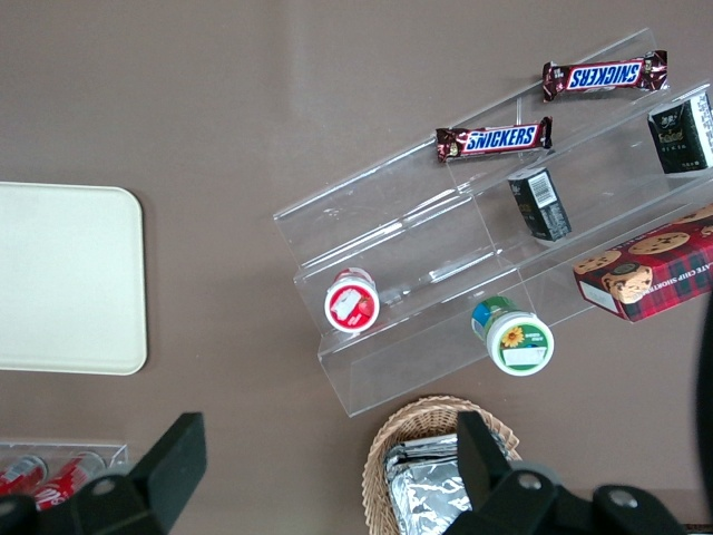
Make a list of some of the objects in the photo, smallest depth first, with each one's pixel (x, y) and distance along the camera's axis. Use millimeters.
- white green-labeled bottle: [519, 343], 355 mm
- white red-labeled bottle: [352, 302], 403 mm
- small black box: [534, 191], 439 mm
- Snickers candy bar: [458, 143], 499 mm
- silver foil package: [427, 492], 515 mm
- clear plastic shelf organizer: [437, 240], 565 mm
- woven wicker basket: [435, 416], 592 mm

